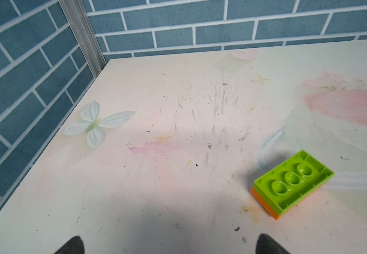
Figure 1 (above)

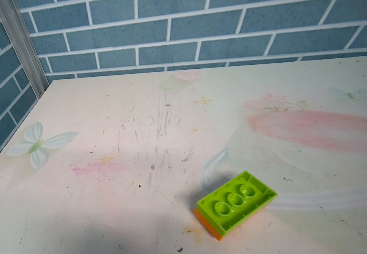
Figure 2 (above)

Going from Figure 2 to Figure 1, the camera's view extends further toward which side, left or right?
left
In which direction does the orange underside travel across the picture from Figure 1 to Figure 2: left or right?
left
